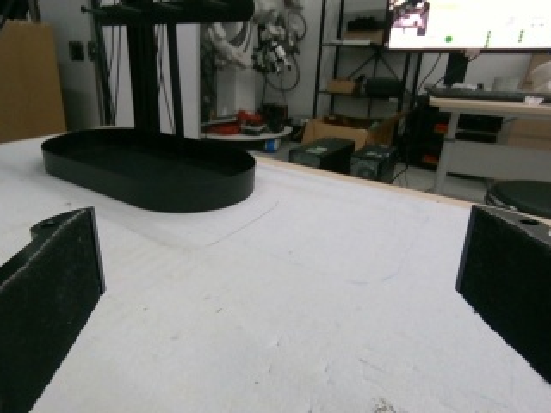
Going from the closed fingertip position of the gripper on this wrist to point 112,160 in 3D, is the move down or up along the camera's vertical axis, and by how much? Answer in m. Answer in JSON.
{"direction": "up", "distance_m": 0.068}

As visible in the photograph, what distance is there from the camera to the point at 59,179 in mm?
410

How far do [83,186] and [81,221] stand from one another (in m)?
0.355

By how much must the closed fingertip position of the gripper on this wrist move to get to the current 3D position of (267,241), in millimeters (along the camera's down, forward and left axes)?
(22, 194, 5)

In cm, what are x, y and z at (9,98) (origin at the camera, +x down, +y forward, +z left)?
(-53.2, 171.5, 130.9)

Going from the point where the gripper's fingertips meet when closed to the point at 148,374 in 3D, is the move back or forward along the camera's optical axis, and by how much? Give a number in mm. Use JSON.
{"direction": "forward", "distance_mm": 62}

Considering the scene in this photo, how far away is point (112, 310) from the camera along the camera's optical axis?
8.44 inches

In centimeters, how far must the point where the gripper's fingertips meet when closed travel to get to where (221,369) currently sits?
10.4

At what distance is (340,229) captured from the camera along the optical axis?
1.097 feet

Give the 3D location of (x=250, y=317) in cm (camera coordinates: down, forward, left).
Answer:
(6.5, 21.9, 1.5)

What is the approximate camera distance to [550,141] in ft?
6.297

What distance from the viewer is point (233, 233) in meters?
0.317

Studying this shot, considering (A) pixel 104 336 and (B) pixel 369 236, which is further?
(B) pixel 369 236

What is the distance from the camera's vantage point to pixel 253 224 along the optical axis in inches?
13.15

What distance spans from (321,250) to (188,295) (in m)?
0.114

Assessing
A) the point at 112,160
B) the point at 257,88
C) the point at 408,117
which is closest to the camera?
the point at 112,160

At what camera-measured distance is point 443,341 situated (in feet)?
0.701

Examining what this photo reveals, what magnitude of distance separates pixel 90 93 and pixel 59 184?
2.188m

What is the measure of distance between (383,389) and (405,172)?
2.608 metres

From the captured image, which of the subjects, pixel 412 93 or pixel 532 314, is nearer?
pixel 532 314

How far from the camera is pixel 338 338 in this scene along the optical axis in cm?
20.9

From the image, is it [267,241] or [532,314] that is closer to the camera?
[532,314]

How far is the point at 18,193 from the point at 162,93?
4.531 feet

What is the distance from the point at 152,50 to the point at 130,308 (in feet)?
4.771

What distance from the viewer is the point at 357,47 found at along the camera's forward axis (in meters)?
3.013

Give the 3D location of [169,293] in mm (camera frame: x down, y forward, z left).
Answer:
(56, 235, 68)

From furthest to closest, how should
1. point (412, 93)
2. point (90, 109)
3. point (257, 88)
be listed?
1. point (257, 88)
2. point (412, 93)
3. point (90, 109)
